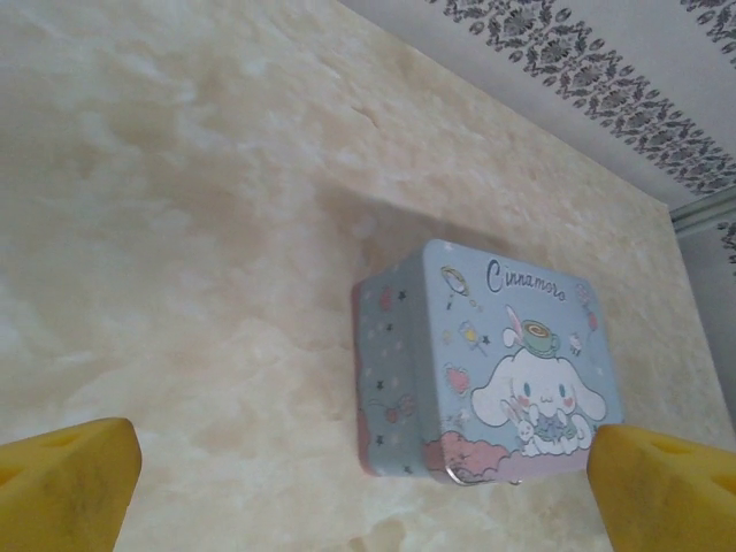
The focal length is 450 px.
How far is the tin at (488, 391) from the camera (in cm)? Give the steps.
Real size ≈ 12.8 cm
Edges: (482, 251), (493, 482)
Size in the image = √((493 − 482)² + (482 − 251)²) = 231 px
Distance from the camera = focal length × real size ÷ size in the image = 450 × 12.8 ÷ 231 = 24.9 cm
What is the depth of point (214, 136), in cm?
28.3
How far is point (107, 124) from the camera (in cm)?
24.7
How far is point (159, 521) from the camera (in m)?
0.202
